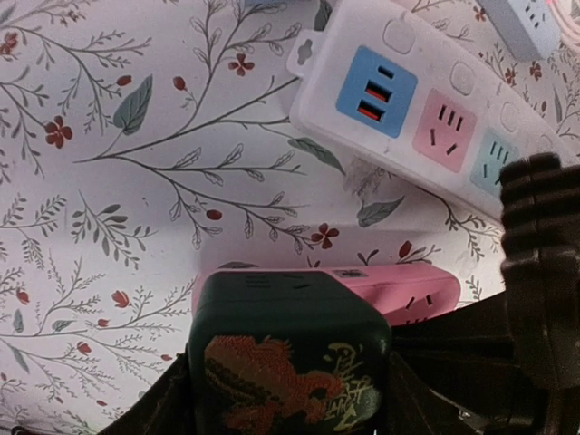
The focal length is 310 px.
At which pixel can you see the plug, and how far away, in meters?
(288, 358), 0.071 meters

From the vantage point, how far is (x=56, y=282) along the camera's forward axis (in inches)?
6.10

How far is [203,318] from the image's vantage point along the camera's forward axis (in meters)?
0.073

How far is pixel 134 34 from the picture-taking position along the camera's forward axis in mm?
131

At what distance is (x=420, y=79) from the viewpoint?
129 millimetres

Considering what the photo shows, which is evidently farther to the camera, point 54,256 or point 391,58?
point 54,256

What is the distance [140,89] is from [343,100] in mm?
103

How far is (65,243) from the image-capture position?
0.151m

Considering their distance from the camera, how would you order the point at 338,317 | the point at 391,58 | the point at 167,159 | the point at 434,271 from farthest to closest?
the point at 434,271 > the point at 167,159 > the point at 391,58 > the point at 338,317

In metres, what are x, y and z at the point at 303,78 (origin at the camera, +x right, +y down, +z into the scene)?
(0.007, -0.064, 0.138)

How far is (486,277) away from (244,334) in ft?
0.694

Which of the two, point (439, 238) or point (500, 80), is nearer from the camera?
point (500, 80)

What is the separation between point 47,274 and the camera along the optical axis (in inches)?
6.02

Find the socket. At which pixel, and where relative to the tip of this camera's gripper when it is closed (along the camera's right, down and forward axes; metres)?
(399,288), offset (0.060, -0.011, 0.062)

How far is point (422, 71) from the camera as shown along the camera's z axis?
128mm

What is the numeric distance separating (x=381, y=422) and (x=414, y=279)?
0.097m

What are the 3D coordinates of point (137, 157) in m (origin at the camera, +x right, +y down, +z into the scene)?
(-0.079, -0.029, 0.148)

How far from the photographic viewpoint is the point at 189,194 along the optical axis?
15.7 centimetres
